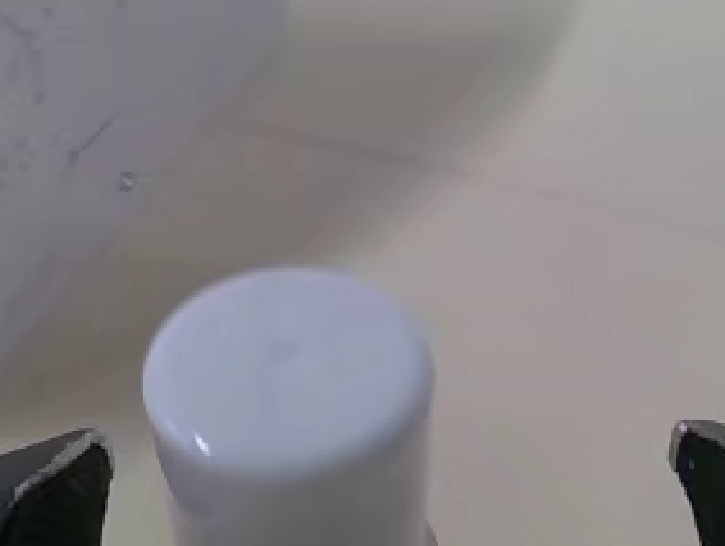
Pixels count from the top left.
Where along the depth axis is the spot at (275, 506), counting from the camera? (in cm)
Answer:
7.6 centimetres
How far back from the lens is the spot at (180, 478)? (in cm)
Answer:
7.6 centimetres
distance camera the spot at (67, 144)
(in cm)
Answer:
23.2 centimetres
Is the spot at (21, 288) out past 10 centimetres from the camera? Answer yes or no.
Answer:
yes
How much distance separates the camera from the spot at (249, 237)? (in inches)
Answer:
10.4 inches
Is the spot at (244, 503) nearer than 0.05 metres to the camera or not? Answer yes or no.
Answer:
no
